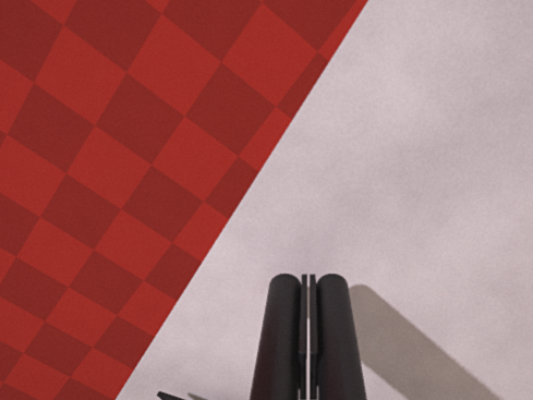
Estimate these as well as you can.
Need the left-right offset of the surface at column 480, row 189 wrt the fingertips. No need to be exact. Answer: 6 centimetres right.
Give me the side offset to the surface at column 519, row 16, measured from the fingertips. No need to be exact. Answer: 6 centimetres right.
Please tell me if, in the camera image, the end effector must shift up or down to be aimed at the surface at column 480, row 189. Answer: Up.
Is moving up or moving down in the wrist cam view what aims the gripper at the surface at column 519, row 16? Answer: Up.
